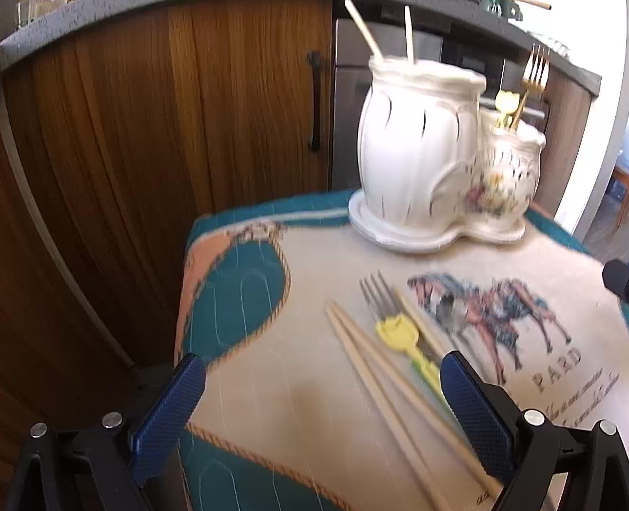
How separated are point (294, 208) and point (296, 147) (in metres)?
0.179

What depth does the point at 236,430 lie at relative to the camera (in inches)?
5.28

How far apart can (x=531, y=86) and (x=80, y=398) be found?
696 millimetres

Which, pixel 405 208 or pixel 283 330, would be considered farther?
pixel 405 208

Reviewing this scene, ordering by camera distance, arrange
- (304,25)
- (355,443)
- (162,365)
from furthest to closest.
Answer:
(162,365), (304,25), (355,443)

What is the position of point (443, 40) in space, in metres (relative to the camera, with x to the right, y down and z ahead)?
(0.218, -0.375, 0.383)

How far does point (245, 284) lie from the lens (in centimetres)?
21.4

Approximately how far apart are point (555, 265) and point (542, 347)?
121 mm

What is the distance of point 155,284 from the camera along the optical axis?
0.465 meters

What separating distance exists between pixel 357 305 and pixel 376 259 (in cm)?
5.3

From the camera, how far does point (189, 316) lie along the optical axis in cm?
19.6

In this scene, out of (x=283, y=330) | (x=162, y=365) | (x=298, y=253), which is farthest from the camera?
(x=162, y=365)

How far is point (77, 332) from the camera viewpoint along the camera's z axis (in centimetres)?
36.2

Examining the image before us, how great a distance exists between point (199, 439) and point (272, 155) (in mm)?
381

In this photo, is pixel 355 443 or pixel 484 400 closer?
pixel 484 400

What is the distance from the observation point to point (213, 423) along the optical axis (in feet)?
0.446

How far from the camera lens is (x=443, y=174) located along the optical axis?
0.183 meters

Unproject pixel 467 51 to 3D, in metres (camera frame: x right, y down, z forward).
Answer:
(0.278, -0.384, 0.408)

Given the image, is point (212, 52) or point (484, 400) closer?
point (484, 400)

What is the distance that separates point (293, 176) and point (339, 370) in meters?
0.350

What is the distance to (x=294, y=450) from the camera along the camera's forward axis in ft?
0.419

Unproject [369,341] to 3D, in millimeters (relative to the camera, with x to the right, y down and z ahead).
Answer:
(35, 54, 182)

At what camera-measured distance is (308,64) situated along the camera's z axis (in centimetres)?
35.4
